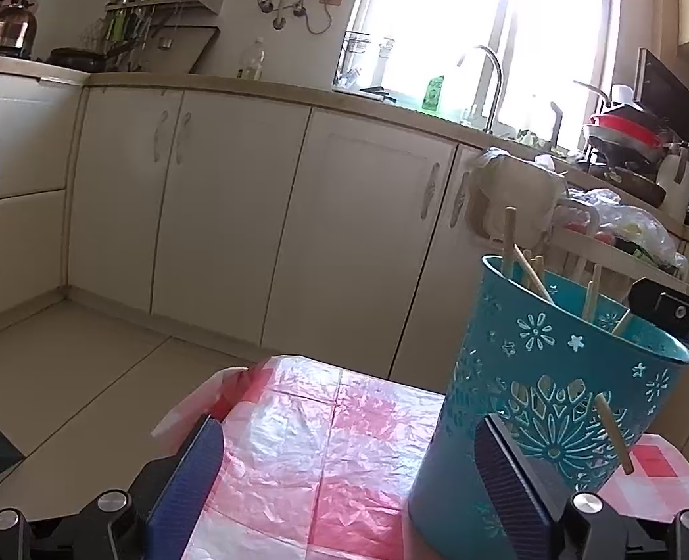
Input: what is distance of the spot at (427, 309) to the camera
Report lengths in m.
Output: 1.042 metres.
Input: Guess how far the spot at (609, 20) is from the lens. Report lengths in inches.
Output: 49.4 inches.
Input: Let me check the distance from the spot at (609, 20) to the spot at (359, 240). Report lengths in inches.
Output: 63.4 inches.
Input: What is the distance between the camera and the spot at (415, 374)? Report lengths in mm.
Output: 1096 millimetres.
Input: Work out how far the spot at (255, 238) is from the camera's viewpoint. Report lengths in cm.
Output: 105.5 centimetres.
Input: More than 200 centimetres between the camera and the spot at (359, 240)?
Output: No.
